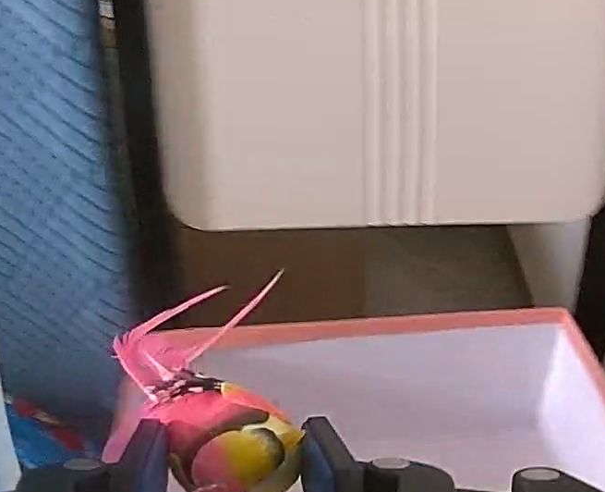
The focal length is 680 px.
[request] I want to know how far the spot at (110, 249) is from the beige crate near (381, 6). (in centimeters) Round it. Return JSON.
[reply] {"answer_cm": 23}
[request] Assess if the spot at (288, 196) is at a larger distance from the camera than the spot at (93, 444). Return JSON.
[reply] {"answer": false}
[request] Please report the distance between the lens and the beige crate near (381, 6). (in centimeters) Round it. Return JSON.
[reply] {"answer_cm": 38}
[request] Compute the depth of the spot at (389, 152) in camera coordinates. (in centimeters) Round it. Return JSON.
[reply] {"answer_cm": 42}
[request] Let me know the depth of the spot at (549, 17). (in centimeters) Round it. Return JSON.
[reply] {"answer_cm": 38}
